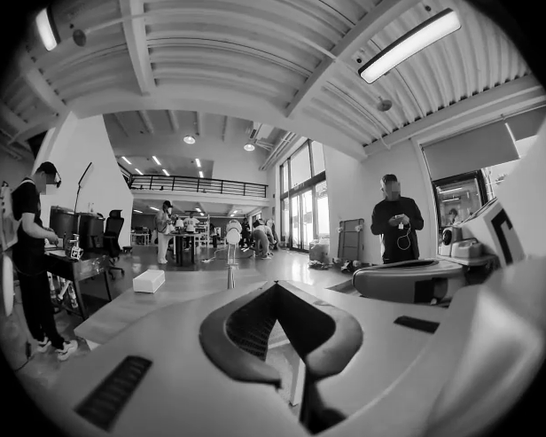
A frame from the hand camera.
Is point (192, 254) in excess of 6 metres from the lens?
No.
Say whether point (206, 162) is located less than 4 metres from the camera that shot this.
No.
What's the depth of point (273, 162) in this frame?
Its depth is about 6.95 metres.
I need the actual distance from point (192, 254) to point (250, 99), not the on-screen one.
Somewhere around 3.58 metres.
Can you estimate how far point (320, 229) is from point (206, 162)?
About 7.10 metres.
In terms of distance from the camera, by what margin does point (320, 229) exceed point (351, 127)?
2.43 metres behind.
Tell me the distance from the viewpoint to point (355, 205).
It's roughly 2.79 metres from the lens.
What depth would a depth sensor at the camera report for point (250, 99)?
1.42 metres.
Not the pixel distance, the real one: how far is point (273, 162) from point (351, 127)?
Roughly 5.41 metres in a straight line.
